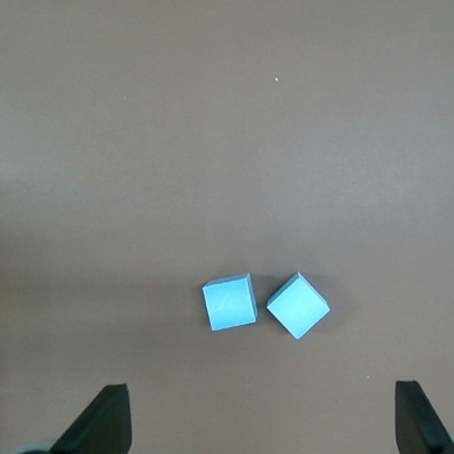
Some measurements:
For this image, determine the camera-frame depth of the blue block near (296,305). Roughly 60.4 cm
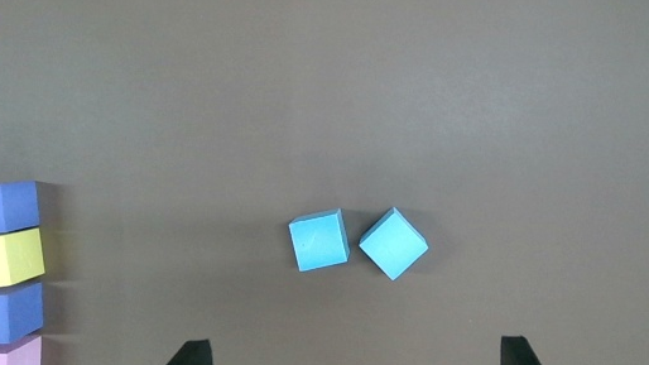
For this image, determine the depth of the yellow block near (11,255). Roughly 59.7 cm
